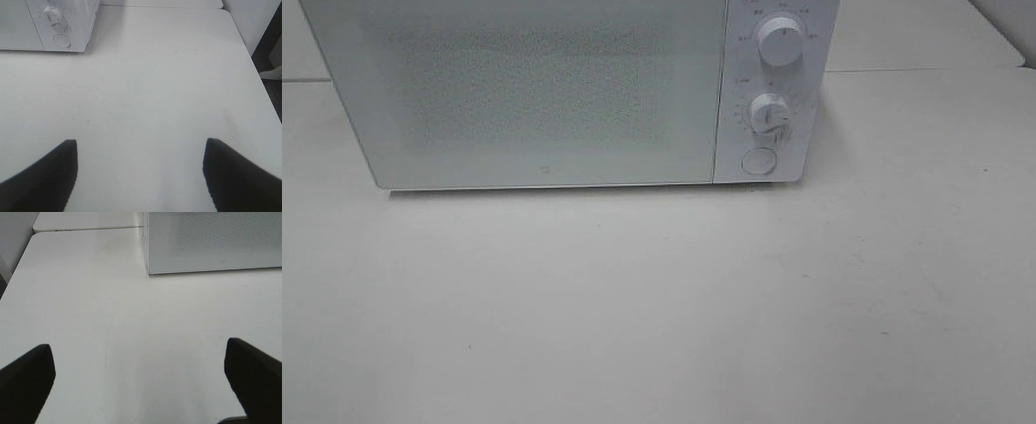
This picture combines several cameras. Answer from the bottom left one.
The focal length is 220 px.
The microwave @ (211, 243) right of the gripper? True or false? true
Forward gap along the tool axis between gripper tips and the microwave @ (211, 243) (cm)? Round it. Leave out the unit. 39
